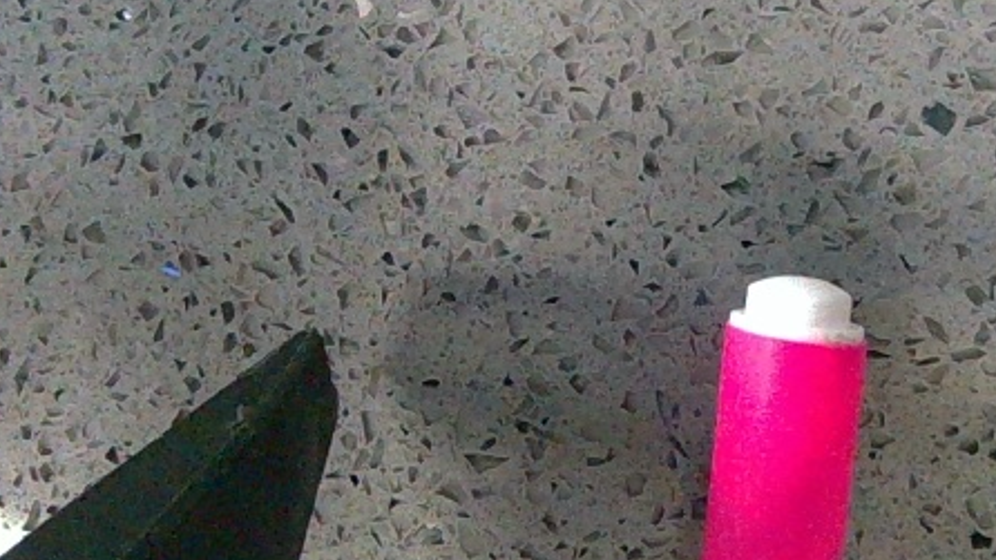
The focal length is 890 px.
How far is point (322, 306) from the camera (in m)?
0.115
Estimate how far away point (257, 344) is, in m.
0.116
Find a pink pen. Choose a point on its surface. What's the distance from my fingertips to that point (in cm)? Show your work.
Where the fingertips would meet: at (680, 364), depth ≈ 10.0 cm
Pink pen: at (796, 349), depth ≈ 9.4 cm
Ahead = object depth − fingertip depth = 9.4 − 10.0 = -0.6 cm
Right of the fingertips ≈ 1.2 cm
Down from the fingertips ≈ -0.3 cm
Distance = √(ahead² + right² + down²) = √((-0.6)² + 1.2² + (-0.3)²) = 1.4 cm
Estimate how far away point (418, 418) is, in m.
0.112
